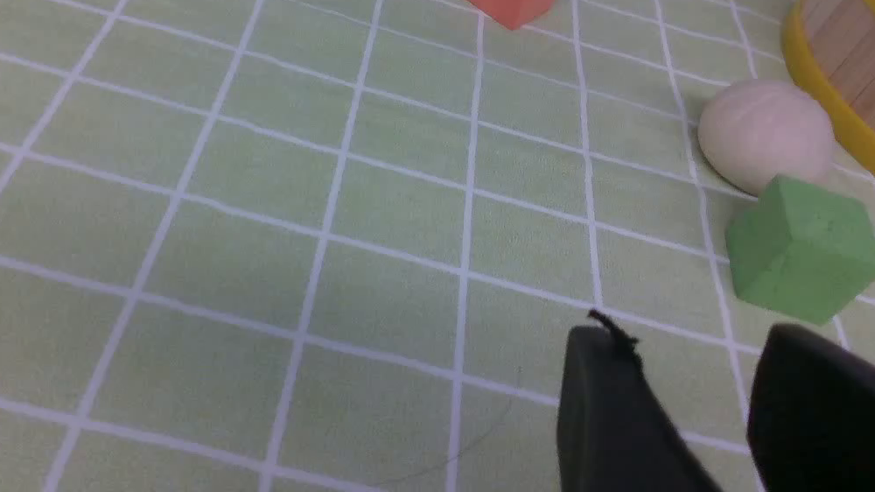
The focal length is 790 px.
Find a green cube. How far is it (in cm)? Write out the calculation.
Position in the image: (801, 241)
Opposite edges: (784, 313), (825, 190)
Apparent size = √((825 - 784)² + (313 - 190)²) = 130 px
Actual size ≈ 4.7 cm
Distance from the camera = focal length · actual size / apparent size = 790 · 4.7 / 130 = 28.6 cm
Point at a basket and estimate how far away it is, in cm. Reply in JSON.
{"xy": [864, 20], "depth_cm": 37.2}
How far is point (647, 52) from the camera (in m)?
0.39
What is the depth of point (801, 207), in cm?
28.0
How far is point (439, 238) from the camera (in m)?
0.27
